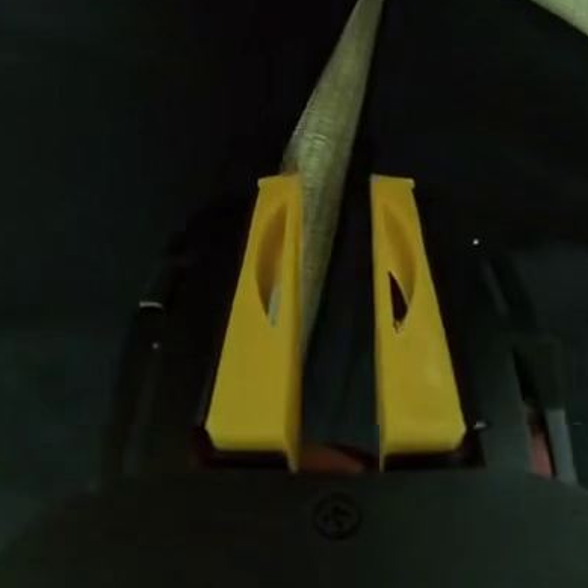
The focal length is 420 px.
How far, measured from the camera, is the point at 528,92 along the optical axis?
29.0 cm

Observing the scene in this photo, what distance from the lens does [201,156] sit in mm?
248

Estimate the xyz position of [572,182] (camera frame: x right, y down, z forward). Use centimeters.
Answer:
(23.6, -8.5, 30.0)

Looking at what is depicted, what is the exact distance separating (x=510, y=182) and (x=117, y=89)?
11.38 inches

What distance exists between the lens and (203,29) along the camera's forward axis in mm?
243

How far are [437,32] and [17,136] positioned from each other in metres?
0.313

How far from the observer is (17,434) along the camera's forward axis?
0.766 ft

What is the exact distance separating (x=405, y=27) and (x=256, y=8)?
0.116 meters

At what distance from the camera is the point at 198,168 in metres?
0.248

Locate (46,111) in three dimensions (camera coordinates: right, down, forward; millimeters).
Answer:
(-160, -106, 226)

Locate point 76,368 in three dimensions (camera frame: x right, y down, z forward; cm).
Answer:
(-13.0, 4.9, 24.0)

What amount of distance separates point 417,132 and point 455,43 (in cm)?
9.1

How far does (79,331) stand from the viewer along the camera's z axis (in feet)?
0.785

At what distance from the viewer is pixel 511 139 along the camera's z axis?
288 millimetres

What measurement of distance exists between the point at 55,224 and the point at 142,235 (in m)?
0.055

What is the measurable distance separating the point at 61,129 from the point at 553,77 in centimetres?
39.5

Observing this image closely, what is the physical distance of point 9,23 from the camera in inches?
8.47

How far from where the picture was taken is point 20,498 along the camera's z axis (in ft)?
0.772
